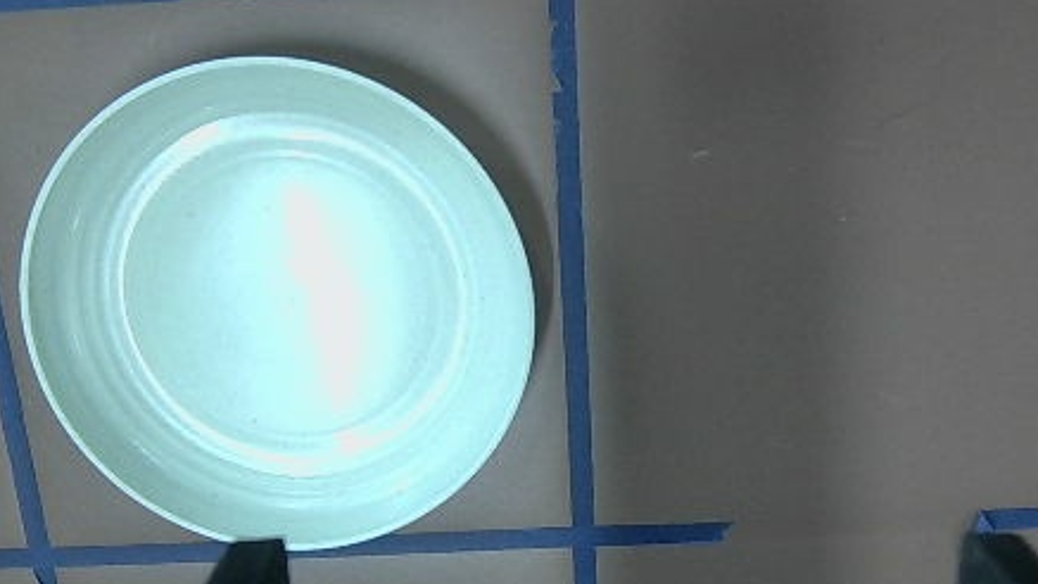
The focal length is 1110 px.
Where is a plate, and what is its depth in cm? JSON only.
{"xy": [279, 305], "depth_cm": 44.3}
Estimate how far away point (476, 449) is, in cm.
44.3
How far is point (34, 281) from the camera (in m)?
0.43
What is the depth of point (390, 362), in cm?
44.8
